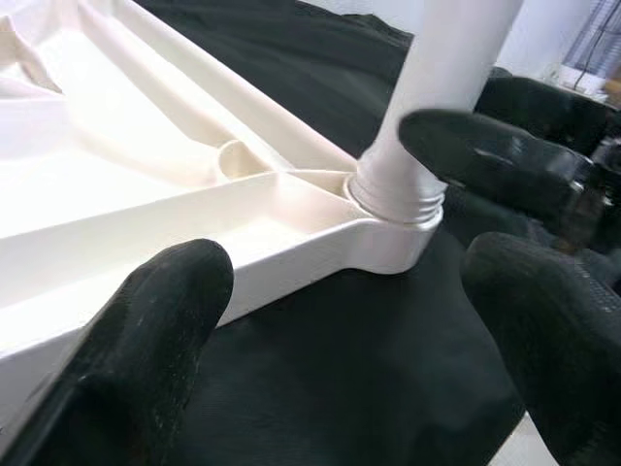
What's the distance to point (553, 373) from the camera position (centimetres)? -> About 6.7 centimetres
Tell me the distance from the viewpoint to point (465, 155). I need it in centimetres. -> About 14.8 centimetres
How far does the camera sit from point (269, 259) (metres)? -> About 0.149 metres
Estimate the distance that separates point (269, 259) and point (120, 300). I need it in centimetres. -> About 8.5 centimetres
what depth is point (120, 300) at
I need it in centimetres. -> About 6.5 centimetres
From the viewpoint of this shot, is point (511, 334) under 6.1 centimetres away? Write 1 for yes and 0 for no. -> 0
